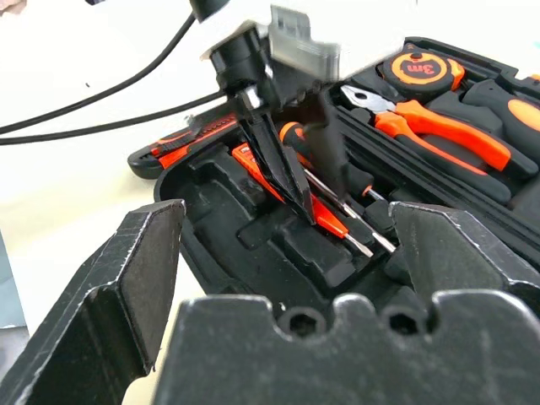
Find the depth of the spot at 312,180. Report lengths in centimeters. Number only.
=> 22.7
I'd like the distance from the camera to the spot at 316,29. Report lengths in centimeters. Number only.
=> 10.8
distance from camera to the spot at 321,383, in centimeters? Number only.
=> 3.8
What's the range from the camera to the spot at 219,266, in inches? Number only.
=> 7.4
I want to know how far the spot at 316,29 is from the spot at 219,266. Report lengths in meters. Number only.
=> 0.130
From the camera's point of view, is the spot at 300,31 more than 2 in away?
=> Yes.
